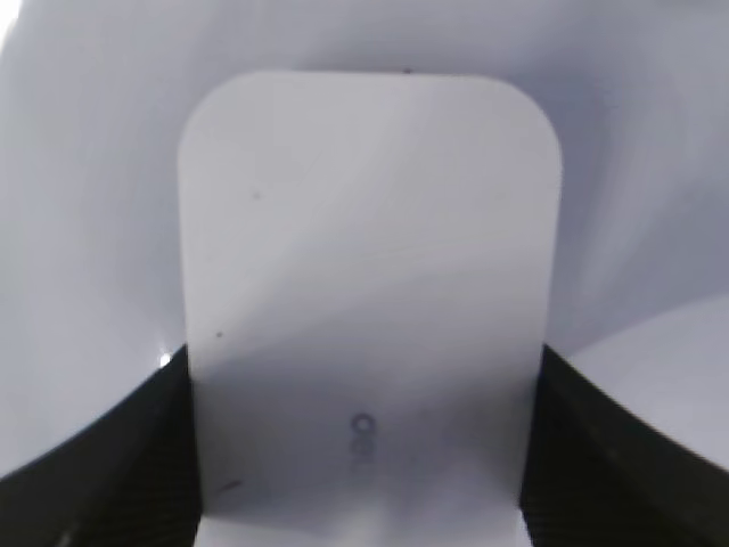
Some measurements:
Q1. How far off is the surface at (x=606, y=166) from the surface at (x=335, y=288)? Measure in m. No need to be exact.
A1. My estimate is 0.05 m.

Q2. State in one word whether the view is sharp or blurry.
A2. Blurry

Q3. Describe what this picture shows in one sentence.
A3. A blurry close-up shows a pale grey, rounded rectangular shape with a few small dark marks, in front of a whitish background, with dark shapes at the lower left and right edges.

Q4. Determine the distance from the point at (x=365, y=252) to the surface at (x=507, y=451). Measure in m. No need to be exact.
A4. They're about 0.04 m apart.

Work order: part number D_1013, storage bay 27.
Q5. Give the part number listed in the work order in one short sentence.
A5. The part number is D_1013.

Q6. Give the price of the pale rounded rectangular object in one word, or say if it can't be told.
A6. Unknown

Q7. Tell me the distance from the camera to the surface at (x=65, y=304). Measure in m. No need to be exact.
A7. It's about 0.12 m away.

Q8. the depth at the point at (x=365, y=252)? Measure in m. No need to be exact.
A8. About 0.09 m.

